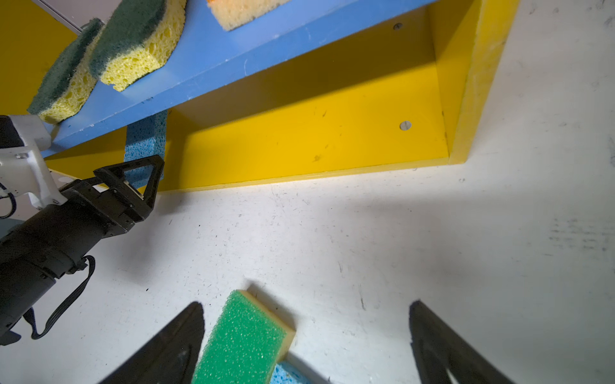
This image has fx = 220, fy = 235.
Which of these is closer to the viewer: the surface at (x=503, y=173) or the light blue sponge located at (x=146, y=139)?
the surface at (x=503, y=173)
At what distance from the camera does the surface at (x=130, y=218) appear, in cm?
roughly 25.4 cm
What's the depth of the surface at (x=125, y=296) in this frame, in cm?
roughly 31.4 cm
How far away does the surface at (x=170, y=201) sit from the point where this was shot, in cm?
roughly 34.7 cm
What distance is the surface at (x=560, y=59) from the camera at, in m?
roughly 0.172 m
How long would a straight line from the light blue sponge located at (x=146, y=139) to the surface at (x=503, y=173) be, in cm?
roughly 41.7 cm
